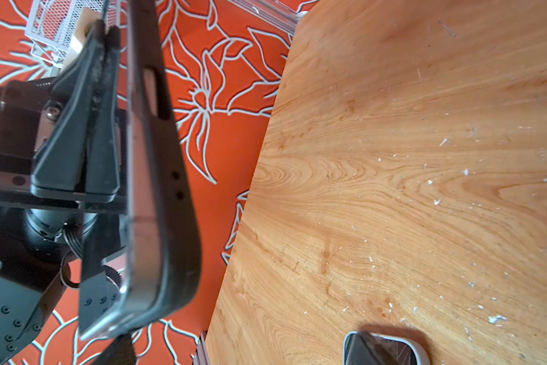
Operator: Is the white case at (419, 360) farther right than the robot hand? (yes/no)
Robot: Yes
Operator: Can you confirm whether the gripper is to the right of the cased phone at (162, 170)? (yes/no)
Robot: Yes
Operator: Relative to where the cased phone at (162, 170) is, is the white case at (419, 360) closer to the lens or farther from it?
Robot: Farther
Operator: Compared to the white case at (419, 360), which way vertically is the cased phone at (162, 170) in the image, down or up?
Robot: Up
